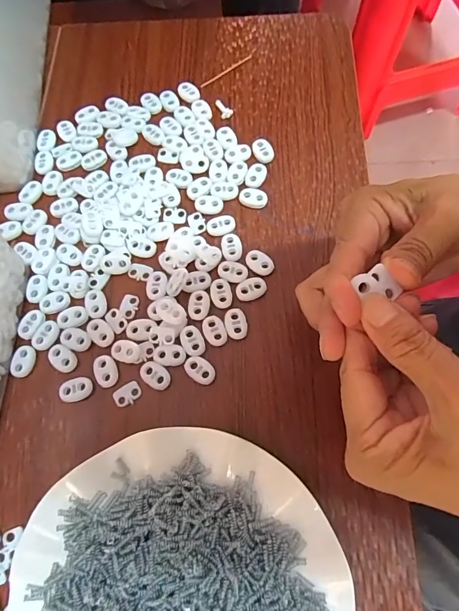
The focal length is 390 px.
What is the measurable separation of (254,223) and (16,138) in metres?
0.220

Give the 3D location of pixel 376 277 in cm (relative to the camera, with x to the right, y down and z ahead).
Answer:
(7.1, -1.3, 18.8)

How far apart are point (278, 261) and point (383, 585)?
0.710ft

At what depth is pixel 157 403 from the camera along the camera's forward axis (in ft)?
0.883

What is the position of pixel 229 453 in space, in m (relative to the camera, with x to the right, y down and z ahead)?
(0.000, 0.090, 0.238)

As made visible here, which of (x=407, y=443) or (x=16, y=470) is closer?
(x=407, y=443)

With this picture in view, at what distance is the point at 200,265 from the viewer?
29.6 cm

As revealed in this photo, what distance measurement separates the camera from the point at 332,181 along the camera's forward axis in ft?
1.048

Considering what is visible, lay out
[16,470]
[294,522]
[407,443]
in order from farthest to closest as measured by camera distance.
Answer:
[16,470] > [294,522] > [407,443]

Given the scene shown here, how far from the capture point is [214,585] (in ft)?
0.713

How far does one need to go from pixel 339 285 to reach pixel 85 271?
0.659ft

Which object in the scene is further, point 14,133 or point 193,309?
point 14,133

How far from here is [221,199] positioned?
1.031ft

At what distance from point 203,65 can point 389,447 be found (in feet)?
1.184

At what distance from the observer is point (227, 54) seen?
0.374 metres

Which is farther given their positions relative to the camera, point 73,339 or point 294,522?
point 73,339

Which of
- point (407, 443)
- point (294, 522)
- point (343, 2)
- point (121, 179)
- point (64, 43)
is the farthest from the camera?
point (343, 2)

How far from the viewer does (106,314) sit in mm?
289

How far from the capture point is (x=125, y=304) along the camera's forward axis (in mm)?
292

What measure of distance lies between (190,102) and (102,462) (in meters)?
0.302

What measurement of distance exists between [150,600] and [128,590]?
0.013 meters

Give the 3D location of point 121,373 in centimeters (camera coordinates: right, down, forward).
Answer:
(-7.6, 4.8, 27.6)

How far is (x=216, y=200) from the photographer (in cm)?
31.3
